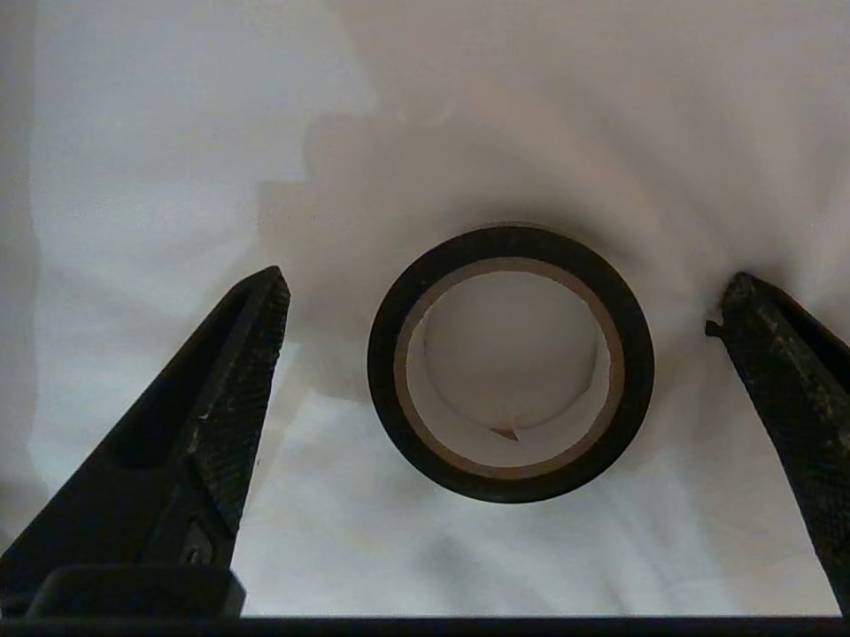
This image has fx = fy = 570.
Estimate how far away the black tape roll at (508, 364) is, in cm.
10.7
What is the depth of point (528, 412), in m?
0.124
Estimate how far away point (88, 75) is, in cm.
12.6
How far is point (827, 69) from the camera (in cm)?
9.6
